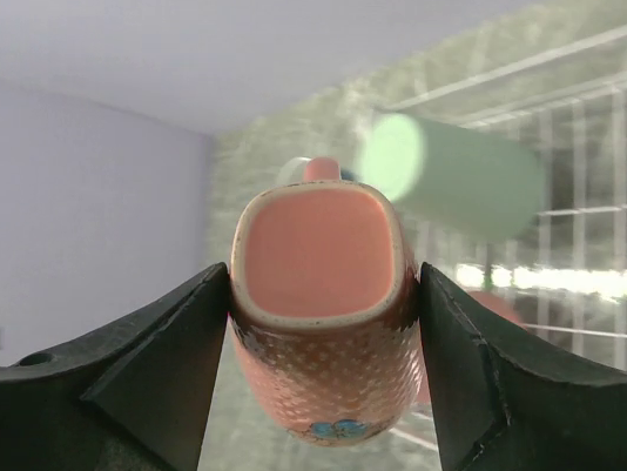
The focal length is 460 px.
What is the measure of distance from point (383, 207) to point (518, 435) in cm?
7.7

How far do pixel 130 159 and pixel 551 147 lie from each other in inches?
28.93

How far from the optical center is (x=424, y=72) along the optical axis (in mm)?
511

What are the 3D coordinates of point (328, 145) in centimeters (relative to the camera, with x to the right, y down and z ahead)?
(2.1, -12.6, 63.9)

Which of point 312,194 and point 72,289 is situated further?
point 72,289

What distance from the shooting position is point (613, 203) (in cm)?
33.9

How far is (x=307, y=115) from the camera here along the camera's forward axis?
2.260ft

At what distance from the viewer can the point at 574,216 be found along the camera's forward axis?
14.25 inches

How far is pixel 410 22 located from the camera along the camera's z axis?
471 millimetres

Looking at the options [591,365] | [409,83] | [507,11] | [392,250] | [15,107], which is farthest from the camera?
[15,107]

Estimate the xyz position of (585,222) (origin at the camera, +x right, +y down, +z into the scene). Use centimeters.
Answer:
(21.7, -1.0, 35.5)

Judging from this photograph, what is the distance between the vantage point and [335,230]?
0.130 meters

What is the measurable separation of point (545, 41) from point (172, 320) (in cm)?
42.5

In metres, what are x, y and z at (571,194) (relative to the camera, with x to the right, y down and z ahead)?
(0.212, -0.034, 0.365)

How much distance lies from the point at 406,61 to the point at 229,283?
466 mm

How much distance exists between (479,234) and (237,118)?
1.880 ft

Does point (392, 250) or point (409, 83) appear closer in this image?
point (392, 250)

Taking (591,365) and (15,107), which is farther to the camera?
(15,107)

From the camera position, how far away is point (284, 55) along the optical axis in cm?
57.8

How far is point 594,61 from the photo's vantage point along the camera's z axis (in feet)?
1.179

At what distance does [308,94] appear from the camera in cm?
69.0

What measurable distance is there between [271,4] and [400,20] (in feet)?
0.445

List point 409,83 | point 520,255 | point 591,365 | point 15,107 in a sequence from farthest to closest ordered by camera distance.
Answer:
point 15,107 → point 409,83 → point 520,255 → point 591,365
